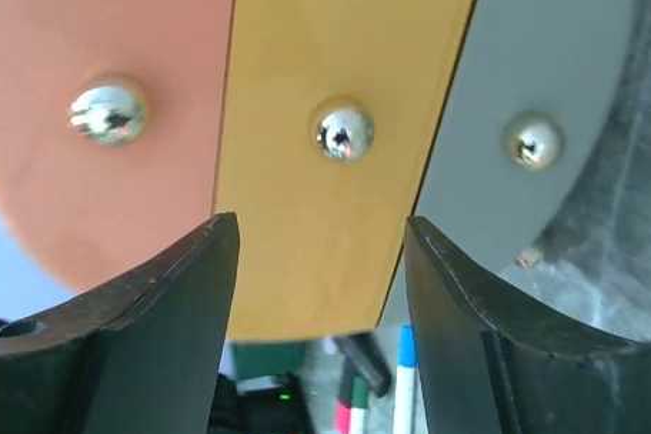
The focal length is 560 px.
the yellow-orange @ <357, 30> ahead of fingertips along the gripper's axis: 7 cm
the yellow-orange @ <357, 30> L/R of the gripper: right
